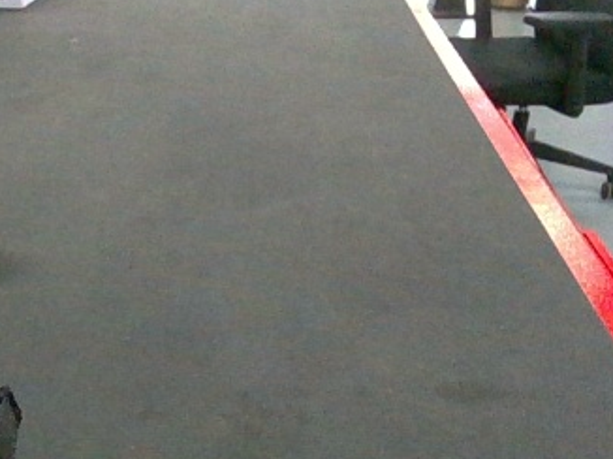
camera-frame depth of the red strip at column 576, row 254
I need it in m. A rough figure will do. 0.59 m.
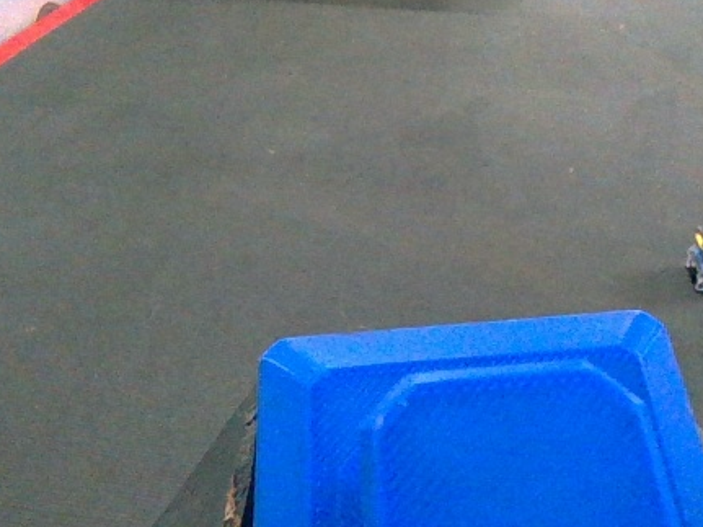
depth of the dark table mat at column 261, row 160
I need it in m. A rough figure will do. 0.62 m.
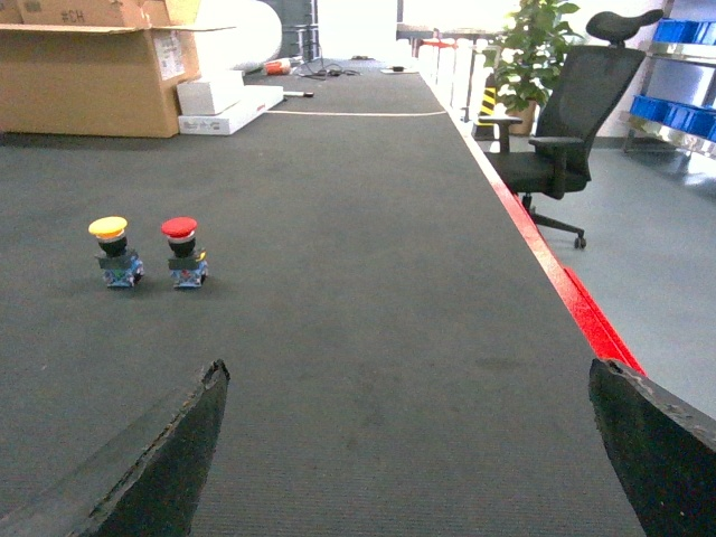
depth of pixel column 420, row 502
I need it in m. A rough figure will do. 0.31 m.
